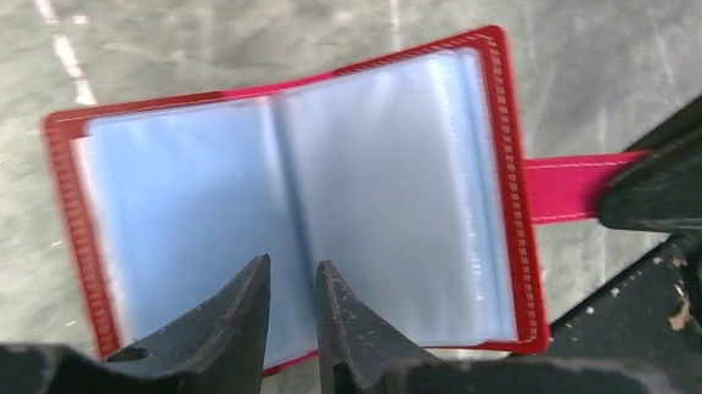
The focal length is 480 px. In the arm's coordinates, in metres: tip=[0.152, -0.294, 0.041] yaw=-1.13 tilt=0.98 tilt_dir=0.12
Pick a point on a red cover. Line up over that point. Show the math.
Red cover: at (65, 125)
Spot straight below the gripper: (261, 262)
Gap right in the picture ≈ -0.066 m
Gap up in the picture ≈ 0.045 m
Picture right, in the arm's axes = (cos(yaw), sin(yaw)) = (cos(-1.13), sin(-1.13)) = (0.427, -0.904)
Picture up, in the arm's axes = (-sin(yaw), cos(yaw)) = (0.904, 0.427)
Move = gap right * picture right + gap up * picture up = -0.066 * (0.427, -0.904) + 0.045 * (0.904, 0.427) = (0.012, 0.079) m
New position = tip + move = (0.152, -0.294) + (0.012, 0.079) = (0.164, -0.215) m
Length of the move = sqrt(0.012^2 + 0.079^2) = 0.080 m
Lined up already (within 0.02 m)? 0.080 >= 0.02, so no
